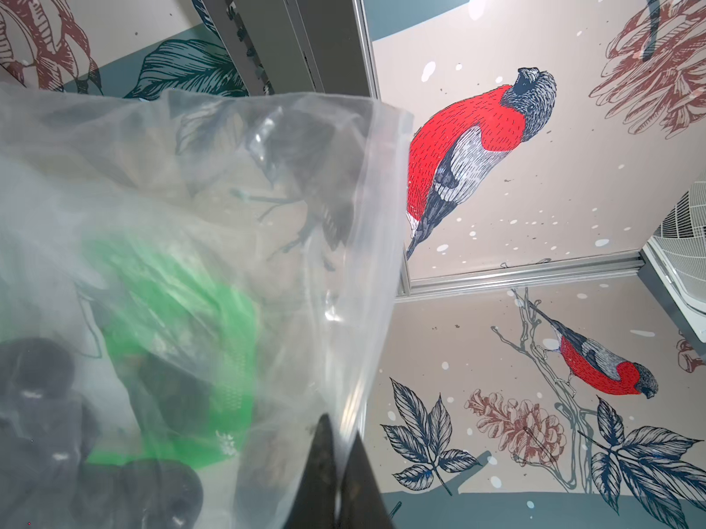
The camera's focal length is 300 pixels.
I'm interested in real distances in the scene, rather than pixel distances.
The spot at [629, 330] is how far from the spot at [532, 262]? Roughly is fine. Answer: 22 centimetres
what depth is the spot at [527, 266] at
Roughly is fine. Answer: 78 centimetres
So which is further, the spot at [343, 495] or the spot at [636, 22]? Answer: The spot at [636, 22]
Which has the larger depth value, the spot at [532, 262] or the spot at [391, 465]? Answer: The spot at [532, 262]
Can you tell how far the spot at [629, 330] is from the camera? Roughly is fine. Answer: 66 centimetres
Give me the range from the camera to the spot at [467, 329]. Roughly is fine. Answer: 75 centimetres
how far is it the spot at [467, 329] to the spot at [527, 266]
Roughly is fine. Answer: 22 centimetres
